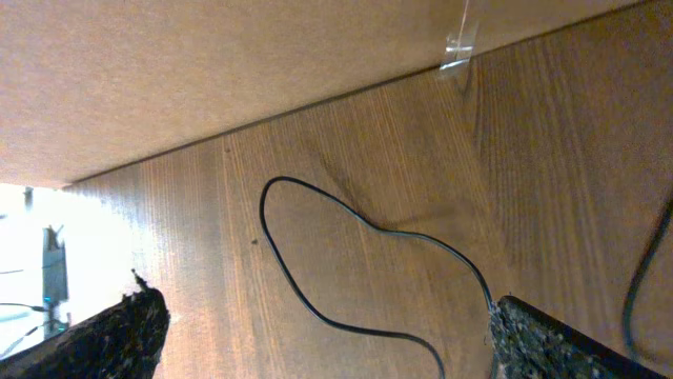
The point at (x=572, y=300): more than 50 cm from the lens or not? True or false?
false
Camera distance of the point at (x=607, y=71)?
24.5 cm
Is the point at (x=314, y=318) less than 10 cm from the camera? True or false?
false
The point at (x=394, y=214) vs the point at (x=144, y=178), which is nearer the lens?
the point at (x=394, y=214)
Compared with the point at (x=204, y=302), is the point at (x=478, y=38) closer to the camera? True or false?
true
